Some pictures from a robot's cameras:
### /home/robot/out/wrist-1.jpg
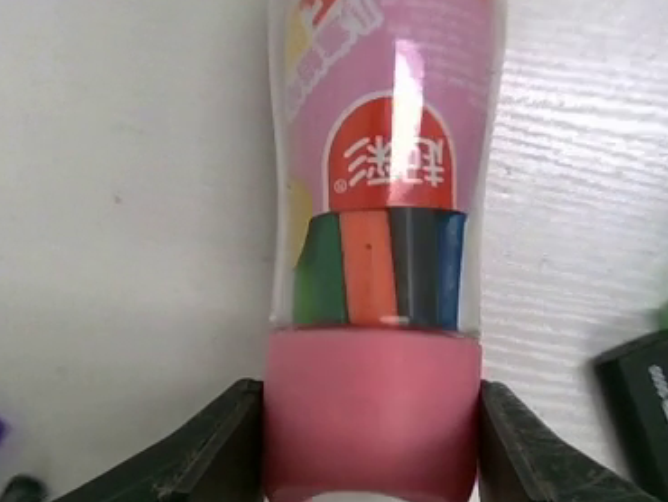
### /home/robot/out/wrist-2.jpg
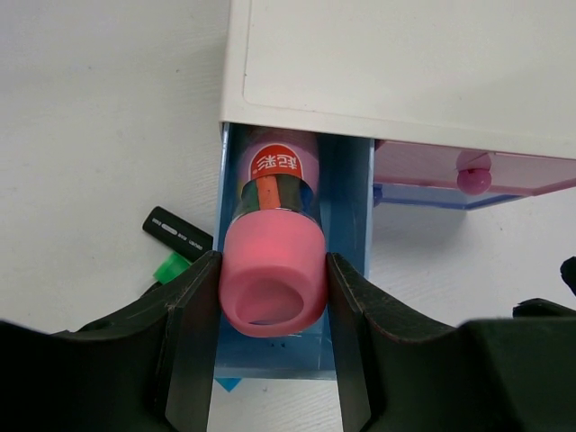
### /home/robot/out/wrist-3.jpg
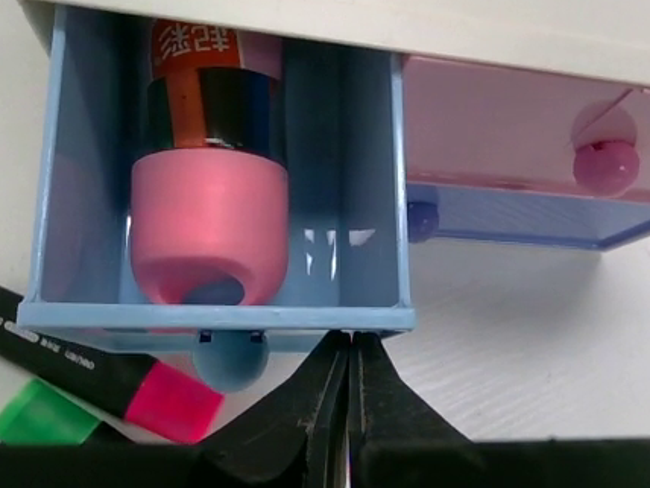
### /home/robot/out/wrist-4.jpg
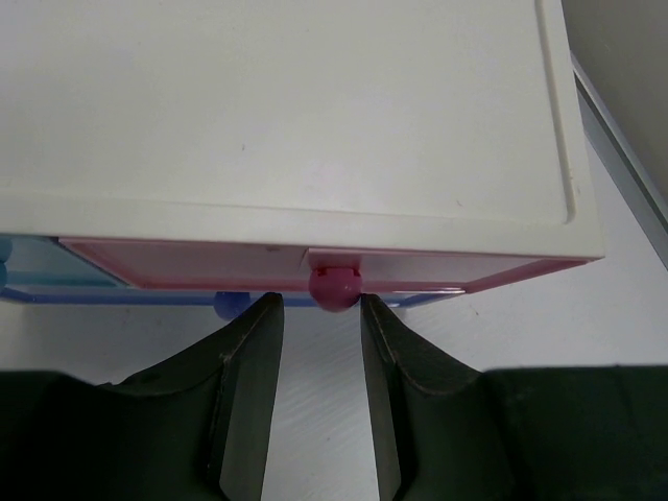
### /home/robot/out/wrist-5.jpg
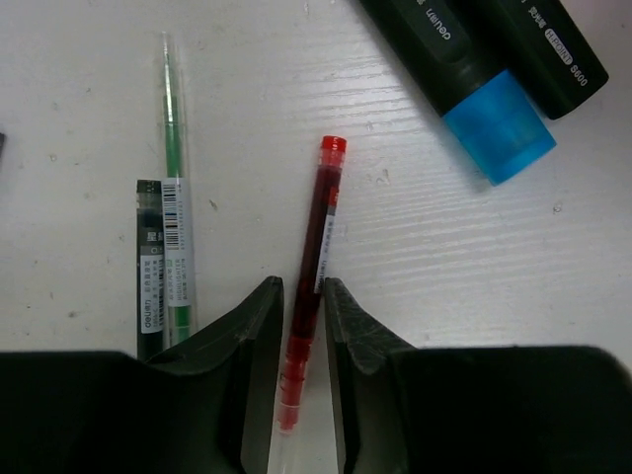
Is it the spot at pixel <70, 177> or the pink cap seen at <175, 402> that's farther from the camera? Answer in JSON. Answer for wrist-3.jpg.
{"answer": "pink cap seen at <175, 402>"}
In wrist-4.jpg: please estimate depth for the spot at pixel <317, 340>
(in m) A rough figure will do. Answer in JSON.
{"answer_m": 0.26}
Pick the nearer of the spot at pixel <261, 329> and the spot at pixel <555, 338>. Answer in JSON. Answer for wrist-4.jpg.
{"answer": "spot at pixel <261, 329>"}
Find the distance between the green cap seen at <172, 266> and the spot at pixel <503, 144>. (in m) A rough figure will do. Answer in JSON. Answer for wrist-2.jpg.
{"answer_m": 0.24}
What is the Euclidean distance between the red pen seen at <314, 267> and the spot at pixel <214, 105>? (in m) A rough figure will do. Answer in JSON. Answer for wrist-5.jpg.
{"answer_m": 0.07}
